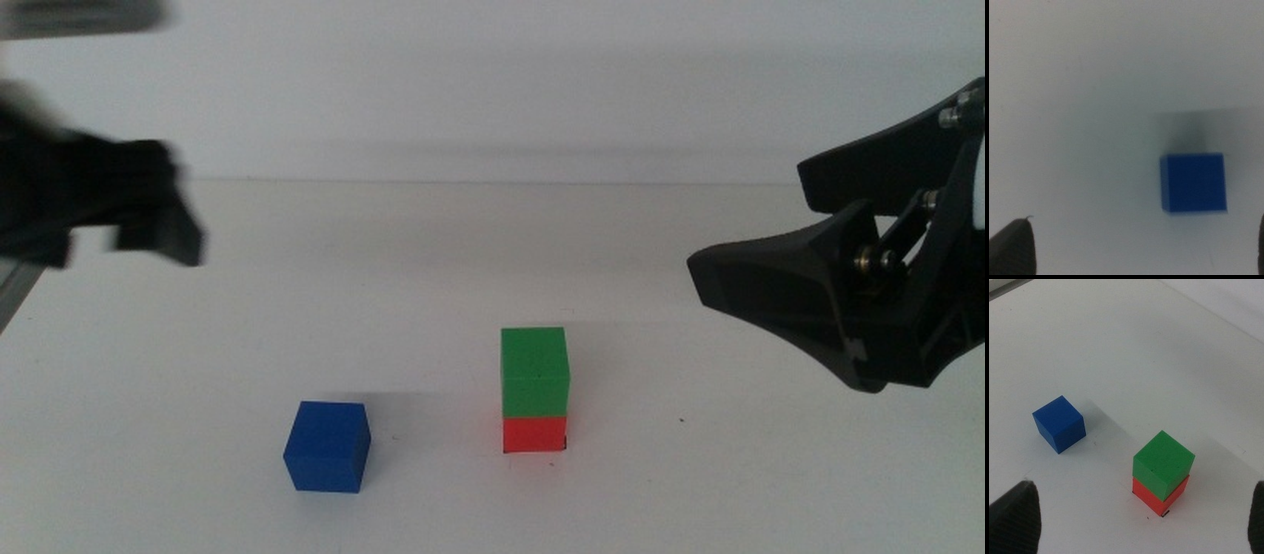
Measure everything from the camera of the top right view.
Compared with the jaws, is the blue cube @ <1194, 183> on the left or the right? Right.
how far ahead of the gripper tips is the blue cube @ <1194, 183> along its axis 7.5 inches.
